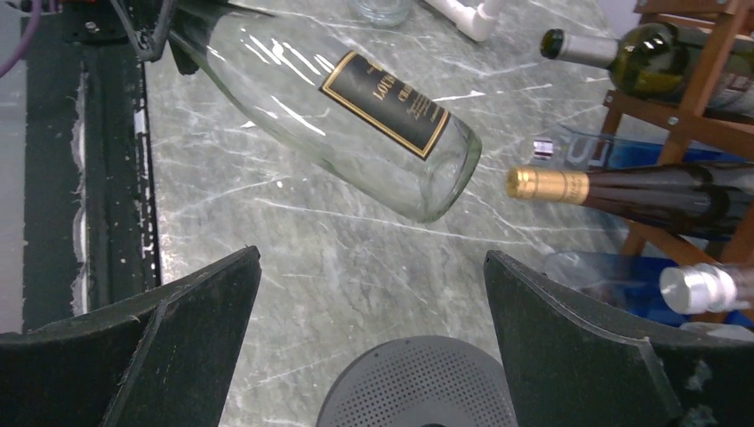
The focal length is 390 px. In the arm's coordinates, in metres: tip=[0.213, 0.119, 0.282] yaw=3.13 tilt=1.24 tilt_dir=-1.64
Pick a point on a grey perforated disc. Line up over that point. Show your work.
Grey perforated disc: at (425, 382)
Where the gripper would land: (337, 322)
Error right in the image ~ 0.077 m
Error up in the image ~ -0.054 m
Image right, in the arm's axes = (cos(yaw), sin(yaw)) = (cos(3.13), sin(3.13)) = (-1.000, 0.012)
Image up, in the arm's axes = (-sin(yaw), cos(yaw)) = (-0.012, -1.000)
Move = error right * image right + error up * image up = 0.077 * (-1.000, 0.012) + (-0.054) * (-0.012, -1.000) = (-0.076, 0.055) m
New position = tip + move = (0.213, 0.119) + (-0.076, 0.055) = (0.137, 0.174) m
Distance to move = sqrt((-0.076)**2 + 0.055**2) = 0.094 m
Lined up before the move (within 0.02 m)? 0.094 >= 0.02, so no
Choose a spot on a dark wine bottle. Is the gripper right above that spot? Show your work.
Dark wine bottle: at (686, 197)
Where the gripper would land: (337, 322)
Error right in the image ~ 0.289 m
Error up in the image ~ 0.092 m
Image right, in the arm's axes = (cos(yaw), sin(yaw)) = (cos(3.13), sin(3.13)) = (-1.000, 0.012)
Image up, in the arm's axes = (-sin(yaw), cos(yaw)) = (-0.012, -1.000)
Move = error right * image right + error up * image up = 0.289 * (-1.000, 0.012) + 0.092 * (-0.012, -1.000) = (-0.290, -0.089) m
New position = tip + move = (0.213, 0.119) + (-0.290, -0.089) = (-0.077, 0.030) m
Distance to move = sqrt((-0.290)**2 + (-0.089)**2) = 0.303 m
Lined up (within 0.02 m)? 0.303 >= 0.02, so no
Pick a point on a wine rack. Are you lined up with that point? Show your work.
Wine rack: at (733, 137)
Where the gripper would land: (337, 322)
Error right in the image ~ 0.307 m
Error up in the image ~ 0.132 m
Image right, in the arm's axes = (cos(yaw), sin(yaw)) = (cos(3.13), sin(3.13)) = (-1.000, 0.012)
Image up, in the arm's axes = (-sin(yaw), cos(yaw)) = (-0.012, -1.000)
Move = error right * image right + error up * image up = 0.307 * (-1.000, 0.012) + 0.132 * (-0.012, -1.000) = (-0.309, -0.128) m
New position = tip + move = (0.213, 0.119) + (-0.309, -0.128) = (-0.096, -0.009) m
Distance to move = sqrt((-0.309)**2 + (-0.128)**2) = 0.334 m
Lined up (within 0.02 m)? 0.334 >= 0.02, so no
